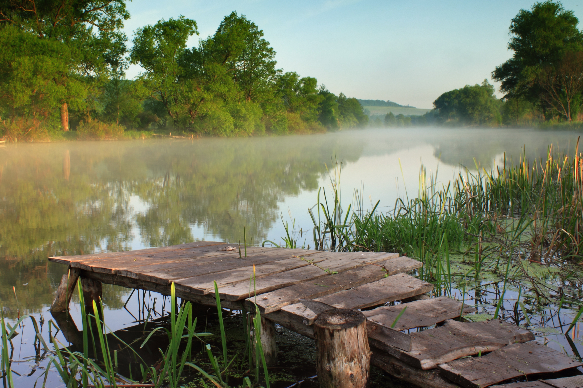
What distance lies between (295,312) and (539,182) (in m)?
5.20

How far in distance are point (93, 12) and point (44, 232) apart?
1220 inches

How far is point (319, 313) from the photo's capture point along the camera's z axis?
2319 mm

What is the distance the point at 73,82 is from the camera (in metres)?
28.5

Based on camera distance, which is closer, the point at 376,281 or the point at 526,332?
the point at 526,332

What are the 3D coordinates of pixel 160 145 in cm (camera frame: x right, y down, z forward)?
(-797, -297, 2891)

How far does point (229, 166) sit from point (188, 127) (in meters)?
23.3

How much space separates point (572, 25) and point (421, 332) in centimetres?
4071

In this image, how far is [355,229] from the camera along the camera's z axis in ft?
18.2

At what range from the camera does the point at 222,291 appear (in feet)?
8.87

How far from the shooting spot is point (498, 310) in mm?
3353

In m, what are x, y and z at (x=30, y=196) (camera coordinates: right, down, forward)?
(-5.15, 0.05, 9.24)

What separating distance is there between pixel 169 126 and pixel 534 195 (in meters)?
34.8

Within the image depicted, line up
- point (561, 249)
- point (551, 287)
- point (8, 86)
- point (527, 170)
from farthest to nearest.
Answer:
point (8, 86)
point (527, 170)
point (561, 249)
point (551, 287)

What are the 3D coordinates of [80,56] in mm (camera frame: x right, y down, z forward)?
(-13365, -8727, 29689)

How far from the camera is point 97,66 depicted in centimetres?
3135

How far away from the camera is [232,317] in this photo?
12.1 ft

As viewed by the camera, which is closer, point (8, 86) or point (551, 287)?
point (551, 287)

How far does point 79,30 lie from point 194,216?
30.3m

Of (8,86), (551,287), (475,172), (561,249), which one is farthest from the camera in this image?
(8,86)

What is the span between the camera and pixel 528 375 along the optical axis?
2.16 m

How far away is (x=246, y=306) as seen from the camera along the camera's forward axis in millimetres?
2689

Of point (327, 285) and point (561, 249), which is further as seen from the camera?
point (561, 249)
